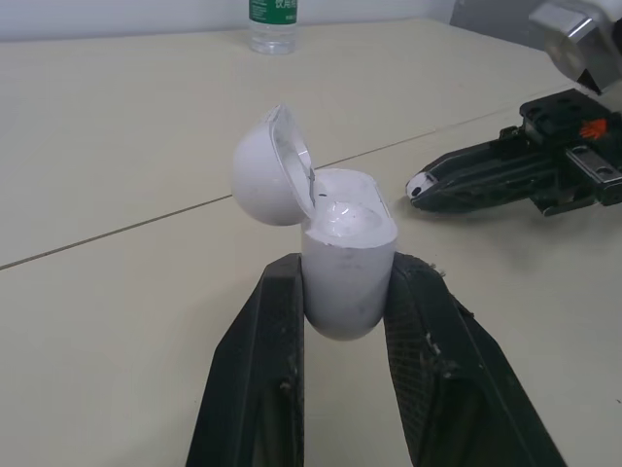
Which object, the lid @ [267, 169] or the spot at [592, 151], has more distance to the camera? the spot at [592, 151]
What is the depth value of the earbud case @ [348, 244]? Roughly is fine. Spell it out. three inches
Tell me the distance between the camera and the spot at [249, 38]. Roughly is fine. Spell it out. nineteen inches
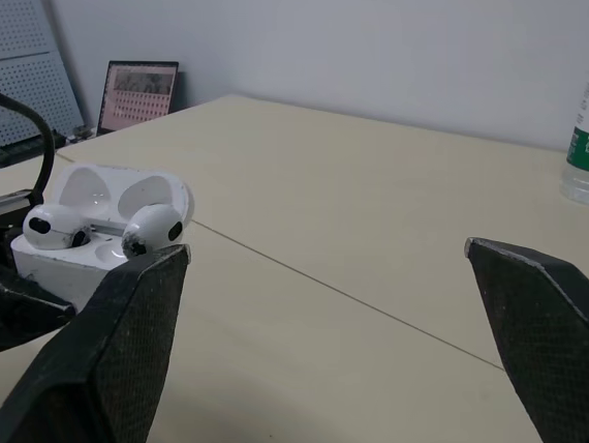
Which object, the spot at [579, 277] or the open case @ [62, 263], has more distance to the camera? the open case @ [62, 263]
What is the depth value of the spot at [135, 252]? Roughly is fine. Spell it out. five inches
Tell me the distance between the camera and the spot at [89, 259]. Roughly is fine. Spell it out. five inches
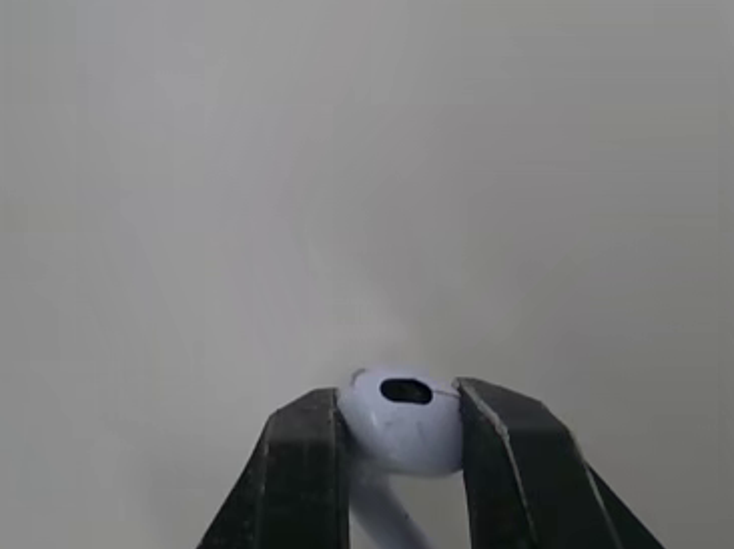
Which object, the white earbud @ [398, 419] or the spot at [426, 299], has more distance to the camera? the spot at [426, 299]
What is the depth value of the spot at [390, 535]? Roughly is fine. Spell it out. four inches
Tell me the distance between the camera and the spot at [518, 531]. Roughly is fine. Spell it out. three inches
